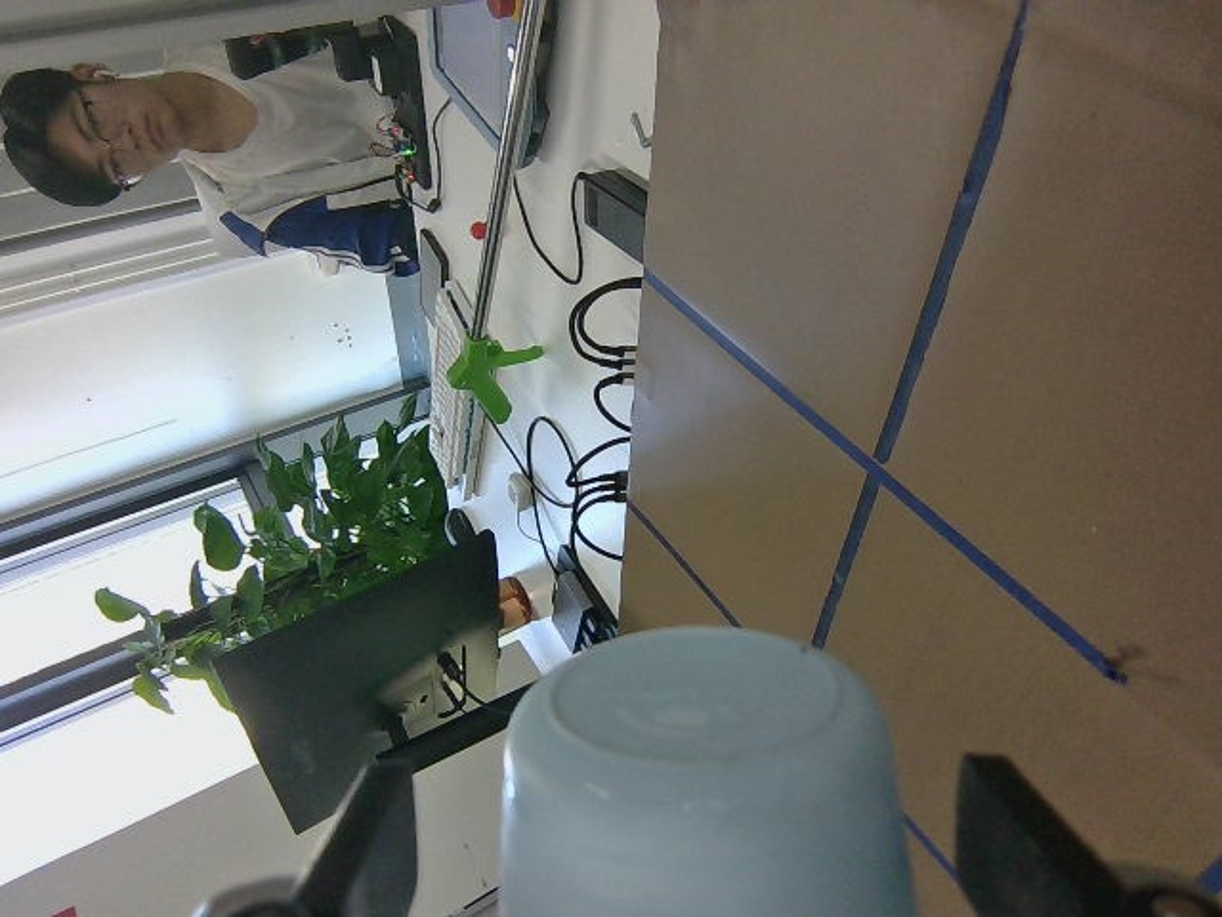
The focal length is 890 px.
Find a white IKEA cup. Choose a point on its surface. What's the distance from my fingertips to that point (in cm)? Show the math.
Where the fingertips would meet: pixel (680, 778), depth ≈ 16.0 cm
White IKEA cup: pixel (701, 772), depth ≈ 11.7 cm
Forward = object depth - fingertip depth = 11.7 - 16.0 = -4.3 cm
Right of the fingertips ≈ 0.0 cm
Down from the fingertips ≈ -1.6 cm
Distance = √(forward² + right² + down²) = √((-4.3)² + 0.0² + (-1.6)²) = 4.6 cm
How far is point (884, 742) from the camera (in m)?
0.129
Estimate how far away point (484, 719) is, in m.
1.122
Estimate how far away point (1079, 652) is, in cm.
42.8
